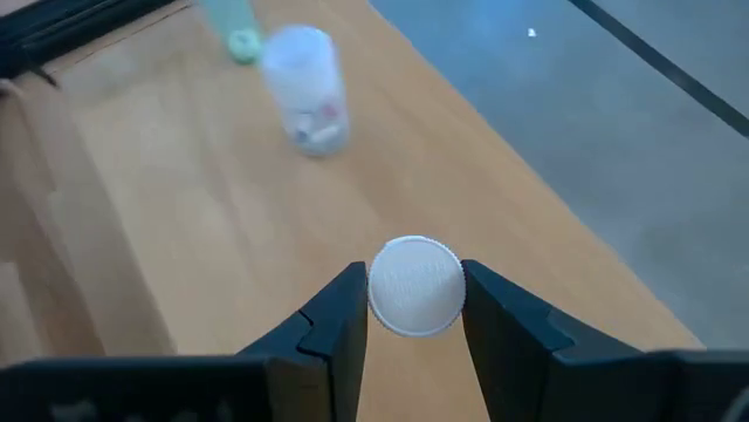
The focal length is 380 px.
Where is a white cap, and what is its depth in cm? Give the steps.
Position in the image: (417, 279)
Edge pixels: (416, 236), (416, 335)
Size in the image = 335 - 236 = 99 px
Actual size: about 2.6 cm
Depth = focal length * actual size / size in the image = 380 * 2.6 / 99 = 10.0 cm
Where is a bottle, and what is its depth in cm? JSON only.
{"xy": [300, 69], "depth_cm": 15.7}
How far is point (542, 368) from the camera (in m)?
0.06
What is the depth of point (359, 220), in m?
0.19
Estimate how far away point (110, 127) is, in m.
0.22
